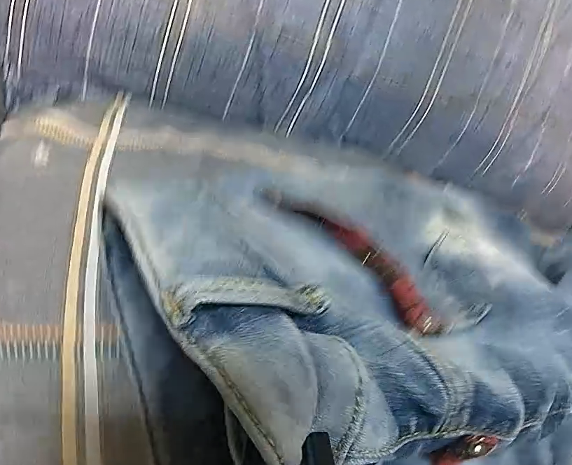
<question>Give an estimate of the distance between point <24, 354> and point <137, 64>. In inches, please.</question>
<answer>12.6</answer>
<question>I need the actual distance from point <546, 103> to point <367, 138>, not the on-screen one. In inches, please.</question>
<answer>12.4</answer>
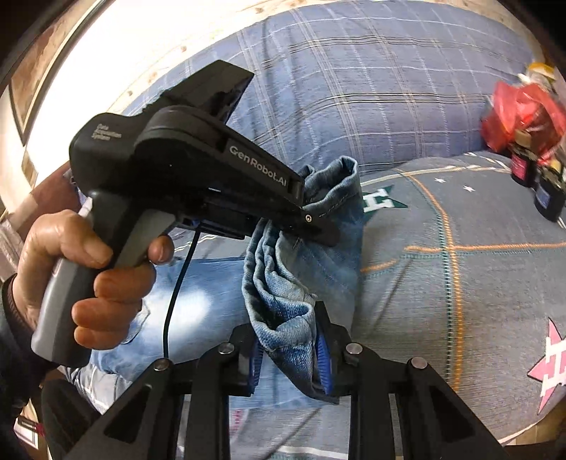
<question>Give an estimate of the distance between point <427, 98> and point <408, 247>. In inches, please.</question>
<answer>14.3</answer>
<question>I need the actual distance from point <287, 144> to point <327, 114>, not the on-screen one. In inches, please.</question>
<answer>4.2</answer>
